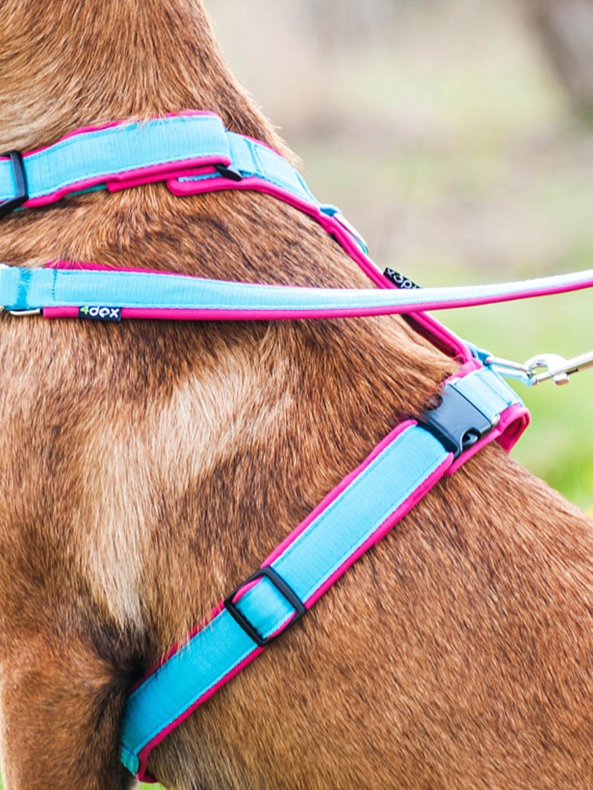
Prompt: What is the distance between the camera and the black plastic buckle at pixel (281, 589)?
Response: about 60.3 centimeters

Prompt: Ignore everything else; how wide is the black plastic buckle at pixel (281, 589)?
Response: about 2.8 centimeters

